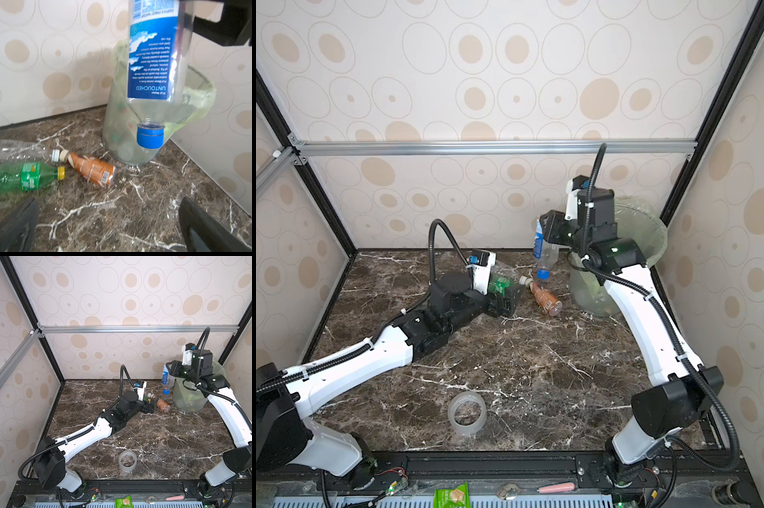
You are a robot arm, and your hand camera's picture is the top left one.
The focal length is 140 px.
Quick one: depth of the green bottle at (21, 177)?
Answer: About 314 millimetres.
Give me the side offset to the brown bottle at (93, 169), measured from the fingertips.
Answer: Left: 34 millimetres.
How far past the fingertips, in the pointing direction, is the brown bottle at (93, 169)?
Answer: About 222 millimetres.
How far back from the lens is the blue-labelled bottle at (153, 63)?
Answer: About 125 millimetres.
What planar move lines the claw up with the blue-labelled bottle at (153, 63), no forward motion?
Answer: Right: 41 millimetres, then up: 76 millimetres.
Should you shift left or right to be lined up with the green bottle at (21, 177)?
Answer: Left.
